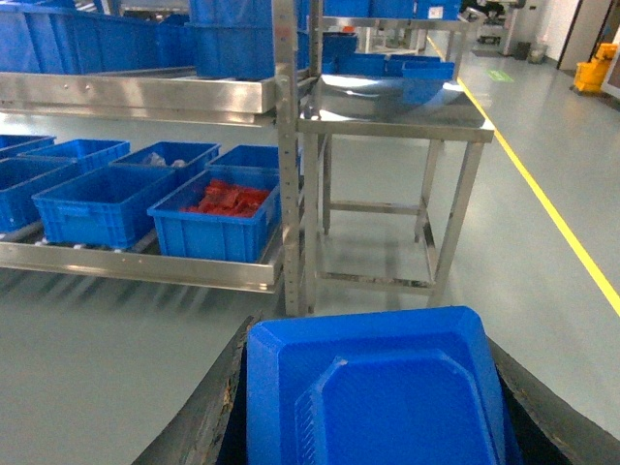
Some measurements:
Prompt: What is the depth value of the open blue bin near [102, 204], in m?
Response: 1.267 meters.

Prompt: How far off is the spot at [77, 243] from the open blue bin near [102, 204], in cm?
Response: 21.4 centimeters.

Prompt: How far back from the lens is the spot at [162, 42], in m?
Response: 1.388 meters.

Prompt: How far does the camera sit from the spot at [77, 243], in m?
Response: 1.364 meters.

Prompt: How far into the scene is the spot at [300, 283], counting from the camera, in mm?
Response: 1485 millimeters.

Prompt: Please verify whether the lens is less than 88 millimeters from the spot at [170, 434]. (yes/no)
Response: Yes.

